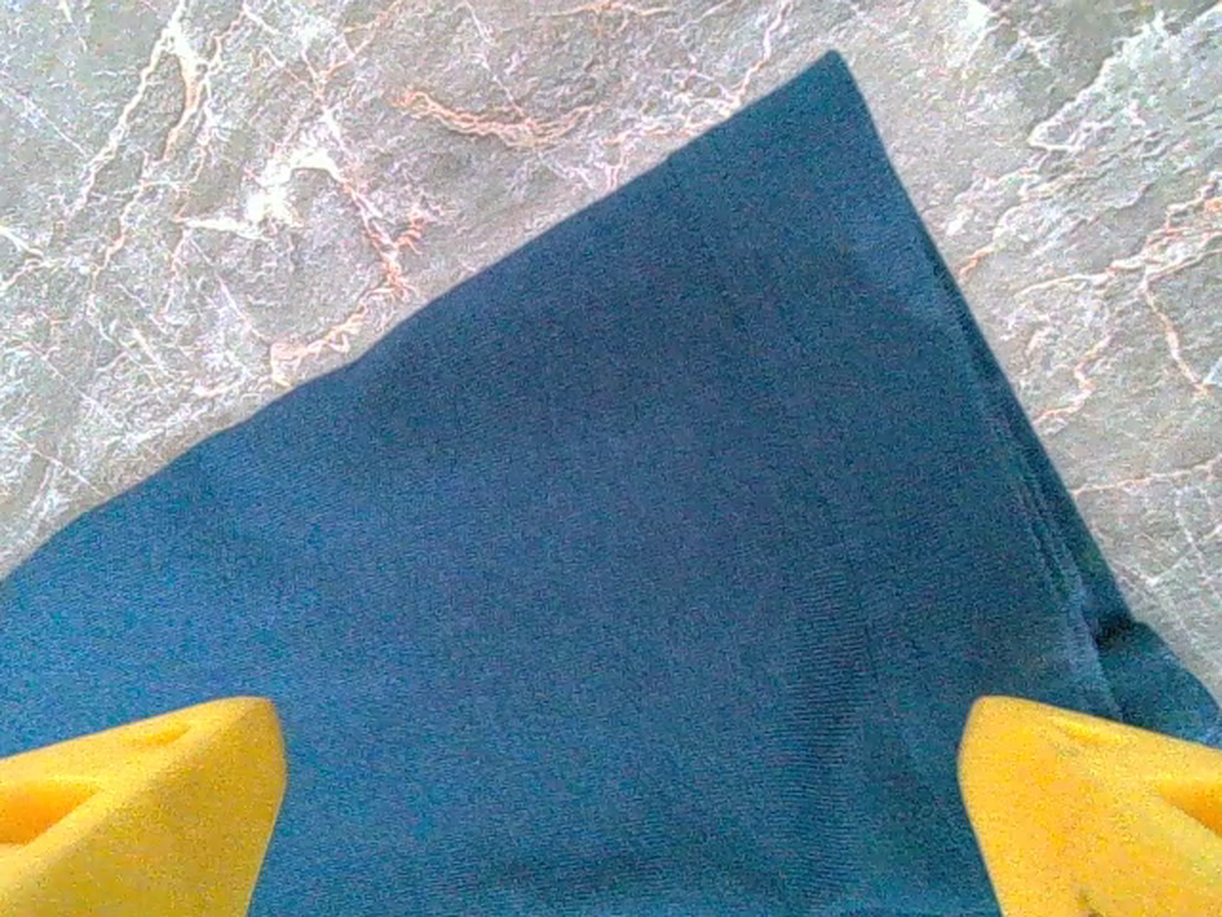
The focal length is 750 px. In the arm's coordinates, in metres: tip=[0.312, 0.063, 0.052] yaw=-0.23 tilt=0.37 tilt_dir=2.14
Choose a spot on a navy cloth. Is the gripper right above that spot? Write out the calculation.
Navy cloth: pixel (625, 587)
Spot straight below the gripper: (677, 617)
Error right in the image ~ -0.009 m
Error up in the image ~ 0.004 m
Image right, in the arm's axes = (cos(yaw), sin(yaw)) = (cos(-0.23), sin(-0.23)) = (0.974, -0.228)
Image up, in the arm's axes = (-sin(yaw), cos(yaw)) = (0.228, 0.974)
Move = error right * image right + error up * image up = -0.009 * (0.974, -0.228) + 0.004 * (0.228, 0.974) = (-0.008, 0.006) m
Target = tip + move = (0.312, 0.063) + (-0.008, 0.006) = (0.304, 0.069) m
Distance to move = sqrt((-0.008)**2 + 0.006**2) = 0.010 m
Lined up (within 0.02 m)? 0.010 < 0.02, so yes
